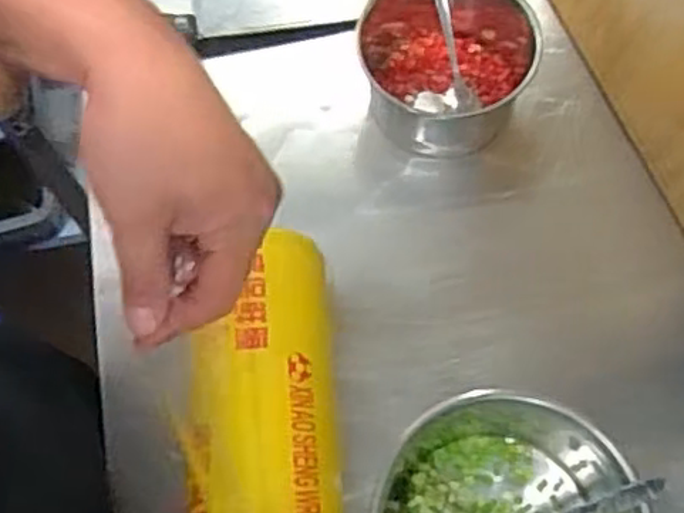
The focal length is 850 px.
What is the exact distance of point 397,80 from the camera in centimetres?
68.5

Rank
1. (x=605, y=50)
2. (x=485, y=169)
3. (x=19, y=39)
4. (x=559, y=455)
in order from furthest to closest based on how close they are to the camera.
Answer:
(x=485, y=169)
(x=605, y=50)
(x=559, y=455)
(x=19, y=39)

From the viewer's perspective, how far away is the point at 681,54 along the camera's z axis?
575mm

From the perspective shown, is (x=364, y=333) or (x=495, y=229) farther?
(x=495, y=229)

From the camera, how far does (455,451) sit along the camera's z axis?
571 millimetres

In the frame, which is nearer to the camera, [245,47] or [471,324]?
[471,324]

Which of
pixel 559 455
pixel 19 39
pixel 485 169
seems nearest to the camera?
pixel 19 39

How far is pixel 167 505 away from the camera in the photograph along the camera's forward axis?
61.7cm

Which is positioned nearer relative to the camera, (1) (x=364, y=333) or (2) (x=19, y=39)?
(2) (x=19, y=39)

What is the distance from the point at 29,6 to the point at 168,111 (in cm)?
7.0

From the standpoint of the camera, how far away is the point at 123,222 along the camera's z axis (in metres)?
0.342

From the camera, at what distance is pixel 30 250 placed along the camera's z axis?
124.0 centimetres

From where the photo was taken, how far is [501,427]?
579 millimetres

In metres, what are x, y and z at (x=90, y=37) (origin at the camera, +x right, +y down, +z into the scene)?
(-0.101, -0.088, 0.335)

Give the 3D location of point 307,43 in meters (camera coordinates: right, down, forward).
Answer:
(-0.029, -0.185, 0.723)

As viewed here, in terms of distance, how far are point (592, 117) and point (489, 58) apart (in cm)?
9.3

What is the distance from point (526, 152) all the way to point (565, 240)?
0.271 ft

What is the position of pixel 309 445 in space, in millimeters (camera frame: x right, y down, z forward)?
(-19, 110, 505)

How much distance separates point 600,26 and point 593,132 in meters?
0.083

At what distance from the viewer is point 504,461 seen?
57.0cm

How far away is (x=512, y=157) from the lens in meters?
0.699

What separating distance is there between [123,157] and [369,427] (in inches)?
12.53
